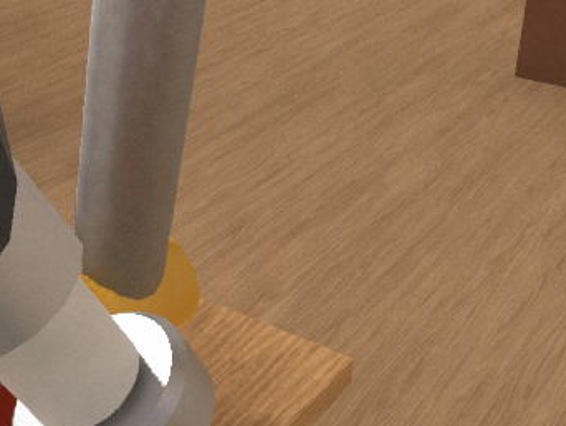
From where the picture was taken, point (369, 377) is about 1.9 m away.
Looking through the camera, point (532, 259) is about 2.4 m away.
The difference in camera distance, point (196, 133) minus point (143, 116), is 2.4 m.
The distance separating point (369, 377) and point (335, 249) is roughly 0.5 m.
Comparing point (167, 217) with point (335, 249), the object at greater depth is point (335, 249).
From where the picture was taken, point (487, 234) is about 2.5 m away.
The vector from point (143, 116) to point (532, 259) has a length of 2.0 m.
